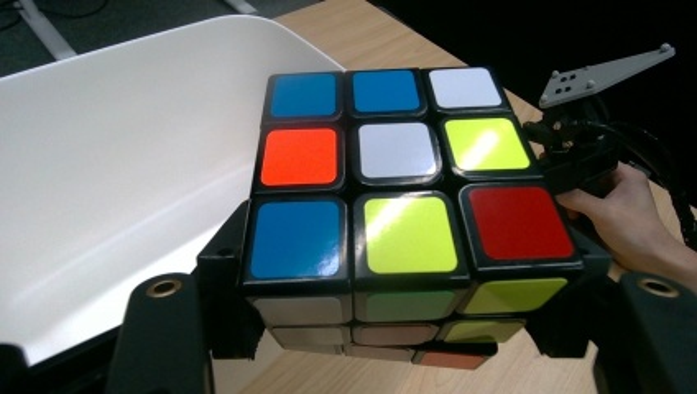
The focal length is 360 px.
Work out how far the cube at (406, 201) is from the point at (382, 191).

0.6 cm.

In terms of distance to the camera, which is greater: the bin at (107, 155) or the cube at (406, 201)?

The bin.

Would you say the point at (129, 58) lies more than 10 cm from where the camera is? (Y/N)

Y.

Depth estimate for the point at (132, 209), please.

28.7 cm.

